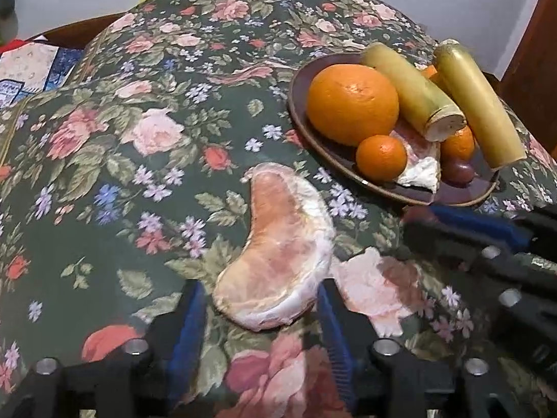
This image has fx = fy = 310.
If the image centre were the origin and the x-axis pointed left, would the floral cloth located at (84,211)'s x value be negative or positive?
positive
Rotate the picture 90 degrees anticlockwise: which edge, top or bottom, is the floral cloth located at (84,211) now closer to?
bottom
